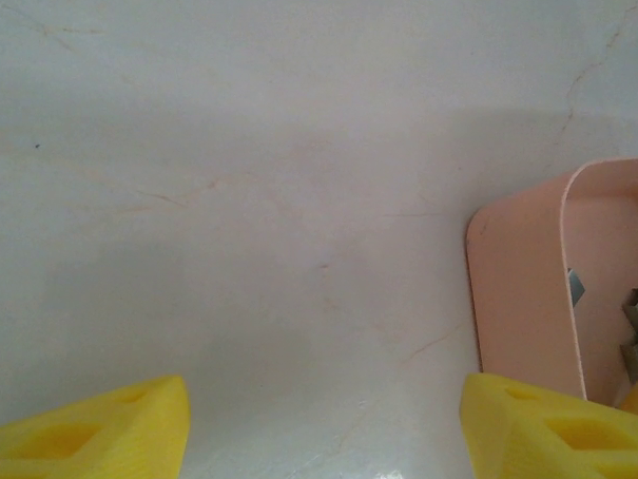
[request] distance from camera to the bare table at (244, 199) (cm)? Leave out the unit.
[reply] 12.3
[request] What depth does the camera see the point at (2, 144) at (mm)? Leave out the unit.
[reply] 99
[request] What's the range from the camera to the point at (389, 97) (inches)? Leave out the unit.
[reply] 5.8
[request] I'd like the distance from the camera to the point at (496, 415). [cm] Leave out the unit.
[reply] 7.6
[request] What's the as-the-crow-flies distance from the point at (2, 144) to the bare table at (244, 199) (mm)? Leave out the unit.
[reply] 61
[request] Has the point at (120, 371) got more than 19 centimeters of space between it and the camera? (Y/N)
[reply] N.
